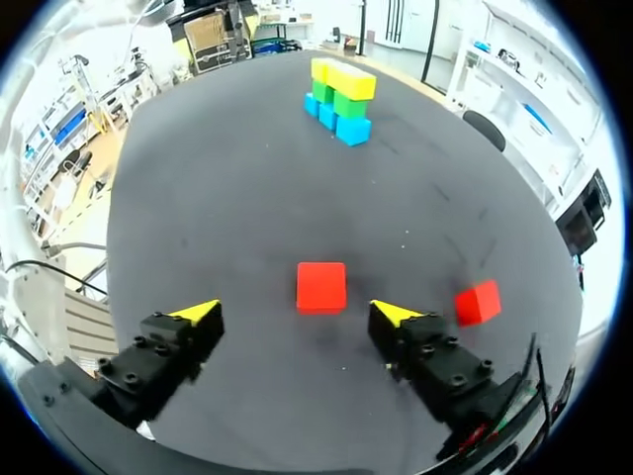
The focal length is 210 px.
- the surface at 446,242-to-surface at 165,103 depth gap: 20.2 cm.
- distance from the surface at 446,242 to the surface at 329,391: 16.7 cm.
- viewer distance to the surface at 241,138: 25.3 cm.
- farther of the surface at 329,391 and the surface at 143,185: The surface at 143,185.
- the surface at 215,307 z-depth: 9.5 cm.
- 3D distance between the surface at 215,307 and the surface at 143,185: 23.7 cm.
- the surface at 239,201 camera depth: 19.8 cm.
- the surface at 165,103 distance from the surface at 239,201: 44.9 cm.
